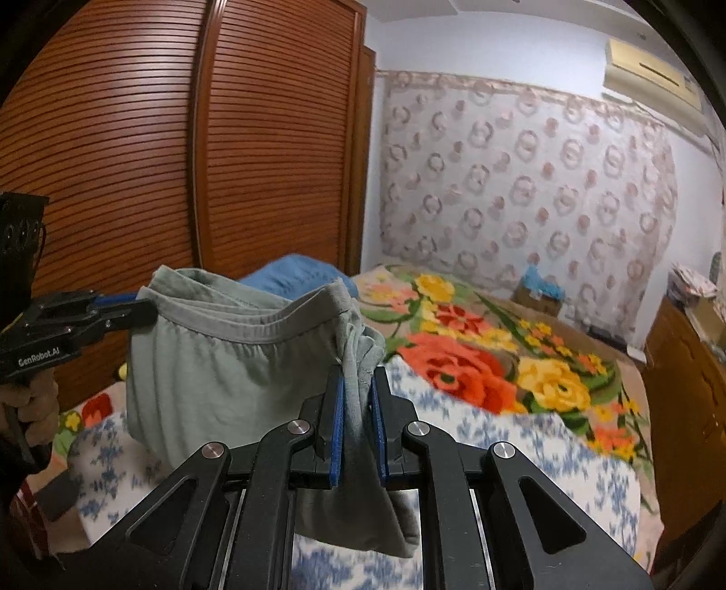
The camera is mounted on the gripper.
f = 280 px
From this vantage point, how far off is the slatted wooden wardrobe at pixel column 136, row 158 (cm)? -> around 50.9cm
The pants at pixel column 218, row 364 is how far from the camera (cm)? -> around 14.0cm
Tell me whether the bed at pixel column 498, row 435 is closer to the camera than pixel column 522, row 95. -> yes
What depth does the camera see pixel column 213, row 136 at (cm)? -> around 64.2cm
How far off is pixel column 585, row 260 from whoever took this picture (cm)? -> around 138.7cm
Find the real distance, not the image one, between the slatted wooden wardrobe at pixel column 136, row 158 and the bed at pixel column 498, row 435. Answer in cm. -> around 98.1cm
